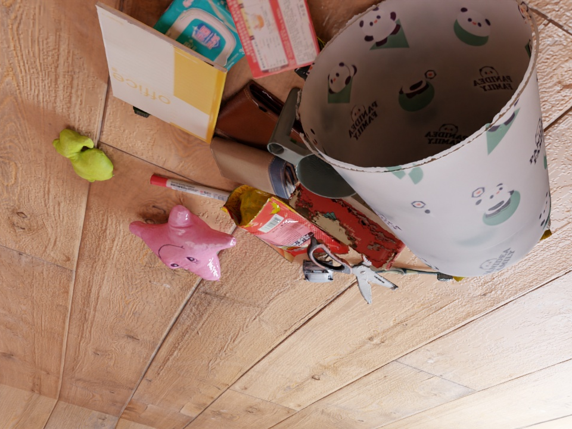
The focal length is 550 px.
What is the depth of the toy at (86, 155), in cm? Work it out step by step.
Edge pixels: (61, 130), (106, 180)
Physical size ≈ 10.4 cm
Size in the image = sqrt((106 - 61)^2 + (180 - 130)^2) = 67 px
Distance from the camera = focal length * physical size / size in the image = 550 * 10.4 / 67 = 85.4 cm
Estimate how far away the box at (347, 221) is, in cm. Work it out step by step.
Edge pixels: (295, 188), (395, 258)
Physical size ≈ 16.8 cm
Size in the image = sqrt((395 - 295)^2 + (258 - 188)^2) = 122 px
Distance from the camera = focal length * physical size / size in the image = 550 * 16.8 / 122 = 75.7 cm
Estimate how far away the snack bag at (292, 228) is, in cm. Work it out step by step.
Edge pixels: (239, 186), (340, 254)
Physical size ≈ 19.9 cm
Size in the image = sqrt((340 - 239)^2 + (254 - 186)^2) = 122 px
Distance from the camera = focal length * physical size / size in the image = 550 * 19.9 / 122 = 89.7 cm
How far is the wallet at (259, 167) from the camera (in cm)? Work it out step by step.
Edge pixels: (211, 152), (297, 182)
Physical size ≈ 12.8 cm
Size in the image = sqrt((297 - 211)^2 + (182 - 152)^2) = 91 px
Distance from the camera = focal length * physical size / size in the image = 550 * 12.8 / 91 = 77.4 cm
